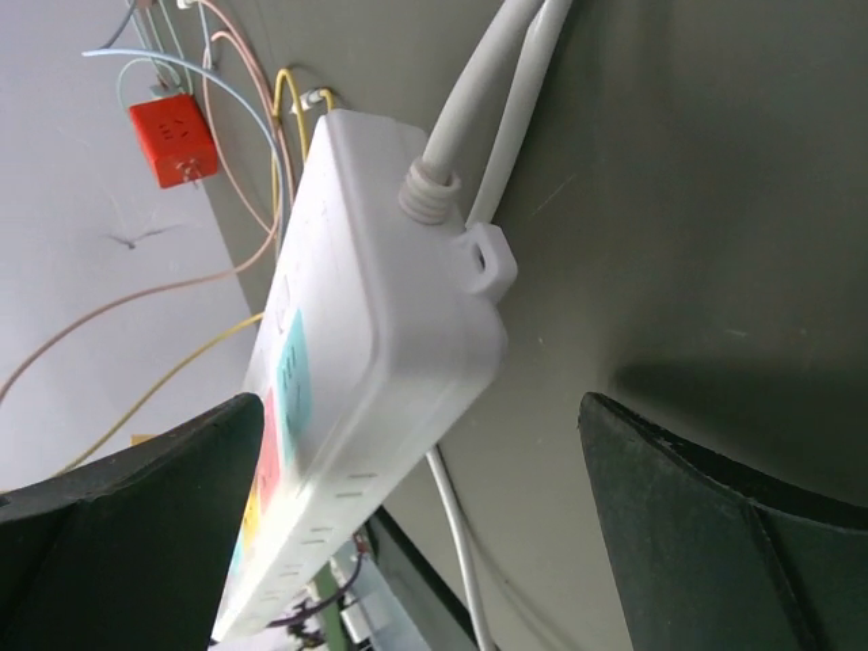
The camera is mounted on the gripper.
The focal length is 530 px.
1. Euclidean distance, fingertips → the white power strip at x=381, y=339? (Unit: cm) Number only.
6.1
